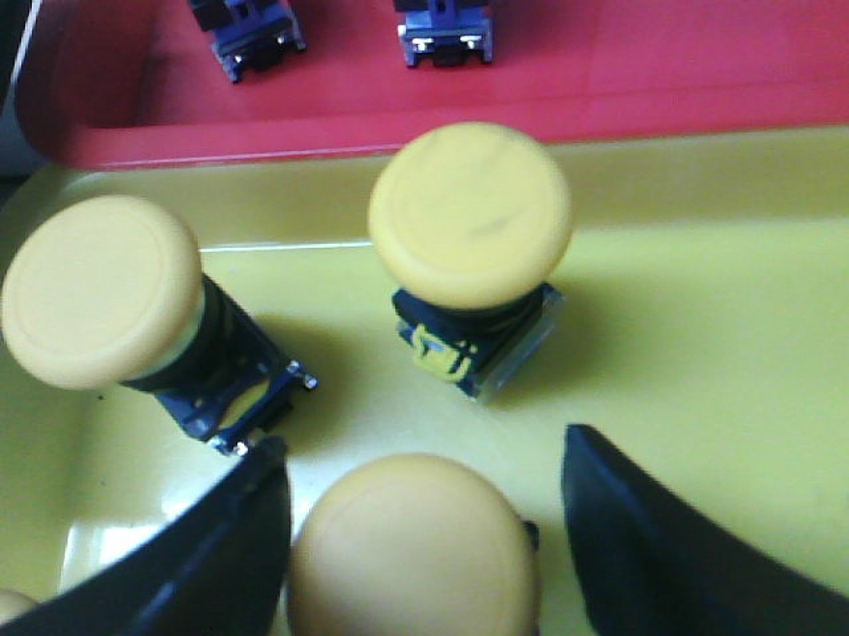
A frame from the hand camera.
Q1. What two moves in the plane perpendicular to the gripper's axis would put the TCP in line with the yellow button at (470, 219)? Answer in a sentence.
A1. Go 0.6 cm to the right and 4.3 cm up.

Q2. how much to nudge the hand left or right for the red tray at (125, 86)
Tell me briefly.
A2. For the red tray: 10.7 cm to the left.

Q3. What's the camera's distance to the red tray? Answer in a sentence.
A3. The depth is 22.9 cm.

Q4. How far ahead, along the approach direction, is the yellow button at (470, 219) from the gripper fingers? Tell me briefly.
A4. The yellow button at (470, 219): 1.9 cm.

